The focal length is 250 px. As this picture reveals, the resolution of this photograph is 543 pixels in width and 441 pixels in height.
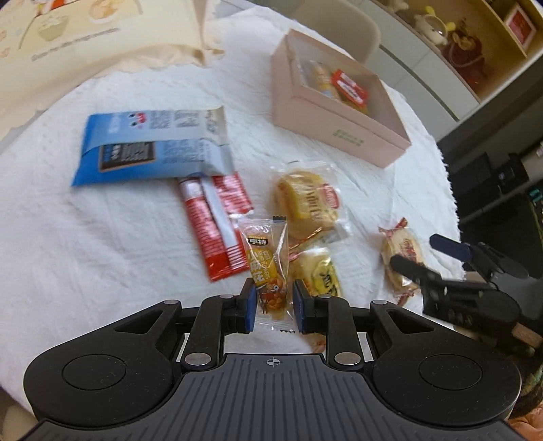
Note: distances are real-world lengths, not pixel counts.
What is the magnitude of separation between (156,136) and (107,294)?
0.140 metres

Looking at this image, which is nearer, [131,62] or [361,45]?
[131,62]

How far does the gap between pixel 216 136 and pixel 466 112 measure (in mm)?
1488

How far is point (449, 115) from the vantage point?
1.072m

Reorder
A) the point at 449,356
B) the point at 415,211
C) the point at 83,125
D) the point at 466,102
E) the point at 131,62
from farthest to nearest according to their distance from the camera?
the point at 466,102, the point at 415,211, the point at 131,62, the point at 83,125, the point at 449,356

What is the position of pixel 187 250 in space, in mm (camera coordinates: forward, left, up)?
(197, 69, -21)

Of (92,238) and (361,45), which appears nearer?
(92,238)

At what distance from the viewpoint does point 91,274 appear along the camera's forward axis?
15.4cm

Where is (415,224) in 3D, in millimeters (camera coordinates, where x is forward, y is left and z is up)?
(353, -224, 1)

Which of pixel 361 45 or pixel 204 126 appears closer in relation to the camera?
pixel 204 126

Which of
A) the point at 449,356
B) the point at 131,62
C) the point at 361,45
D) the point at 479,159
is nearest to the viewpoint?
the point at 449,356

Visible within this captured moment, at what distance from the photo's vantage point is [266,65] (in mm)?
357

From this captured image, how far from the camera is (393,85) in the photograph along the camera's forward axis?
3.648 ft

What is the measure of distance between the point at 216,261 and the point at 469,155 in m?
3.181

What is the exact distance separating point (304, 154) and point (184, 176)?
0.158 metres

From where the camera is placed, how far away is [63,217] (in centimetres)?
15.7

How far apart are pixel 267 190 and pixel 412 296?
0.229 meters

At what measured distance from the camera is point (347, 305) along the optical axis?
0.093 meters

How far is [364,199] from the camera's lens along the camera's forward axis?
31.9cm

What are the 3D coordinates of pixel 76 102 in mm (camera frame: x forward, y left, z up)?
(192, 218, 136)

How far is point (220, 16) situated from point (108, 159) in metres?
0.461

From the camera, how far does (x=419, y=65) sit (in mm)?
953

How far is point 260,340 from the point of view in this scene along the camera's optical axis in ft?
0.631
